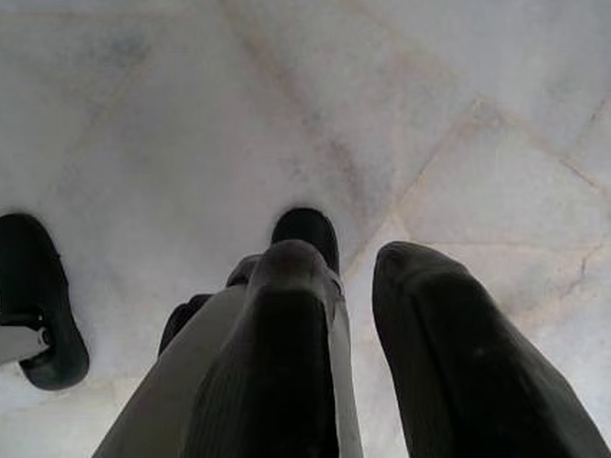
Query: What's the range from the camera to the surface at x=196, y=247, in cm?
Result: Roughly 62.4 centimeters
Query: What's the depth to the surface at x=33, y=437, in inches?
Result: Roughly 25.5 inches
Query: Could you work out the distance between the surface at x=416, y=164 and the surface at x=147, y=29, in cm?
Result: Roughly 32.1 centimeters
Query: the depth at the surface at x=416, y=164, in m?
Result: Roughly 0.611 meters
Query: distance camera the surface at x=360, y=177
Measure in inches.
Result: Roughly 24.1 inches
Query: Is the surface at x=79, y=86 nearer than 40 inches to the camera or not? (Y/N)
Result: Y
